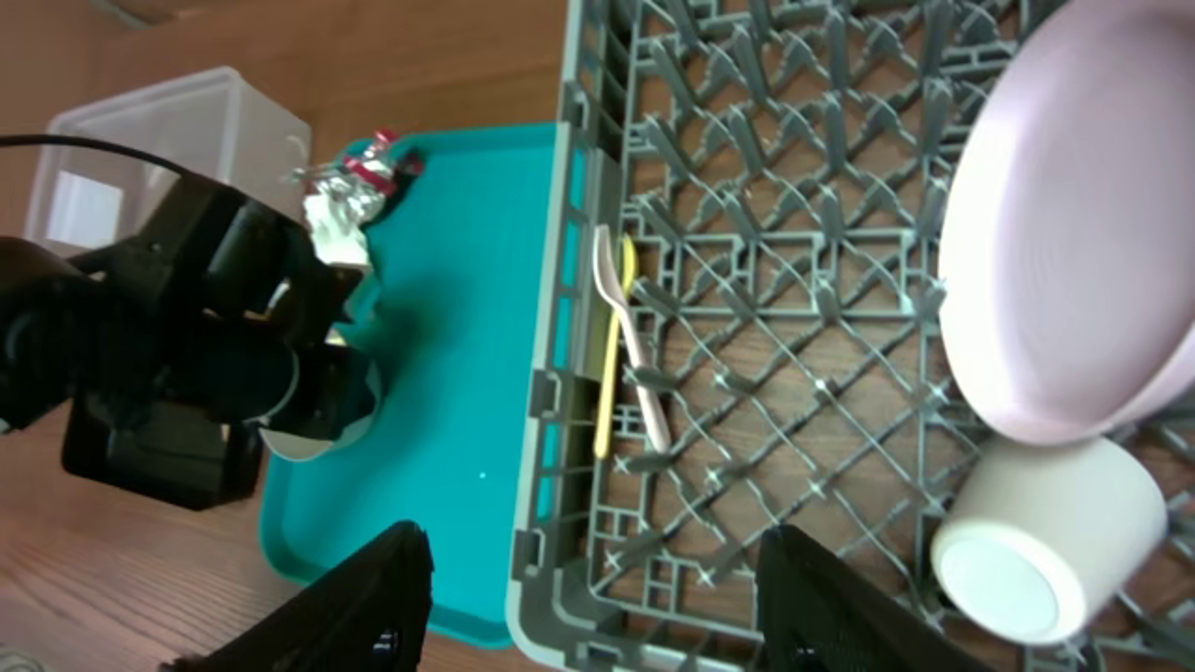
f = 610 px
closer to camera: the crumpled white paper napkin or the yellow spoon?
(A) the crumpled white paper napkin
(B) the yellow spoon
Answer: (B)
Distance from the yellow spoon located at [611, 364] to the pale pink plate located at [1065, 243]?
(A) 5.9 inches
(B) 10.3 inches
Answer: (B)
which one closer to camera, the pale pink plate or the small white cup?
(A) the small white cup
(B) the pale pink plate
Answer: (A)
